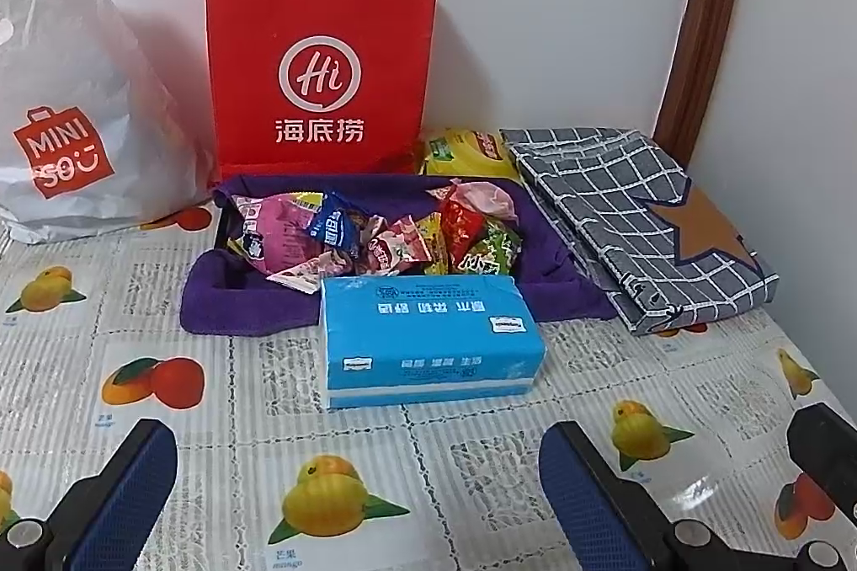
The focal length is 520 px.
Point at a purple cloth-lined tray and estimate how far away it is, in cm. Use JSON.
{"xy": [229, 300], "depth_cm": 40.5}
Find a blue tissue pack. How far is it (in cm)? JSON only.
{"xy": [401, 338], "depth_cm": 34.6}
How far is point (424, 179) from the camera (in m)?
0.582
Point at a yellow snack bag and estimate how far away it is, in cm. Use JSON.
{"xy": [462, 152], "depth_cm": 62.2}
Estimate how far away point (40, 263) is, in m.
0.479
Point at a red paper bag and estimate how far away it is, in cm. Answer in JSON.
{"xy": [317, 45], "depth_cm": 48.1}
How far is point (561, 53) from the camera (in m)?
0.636
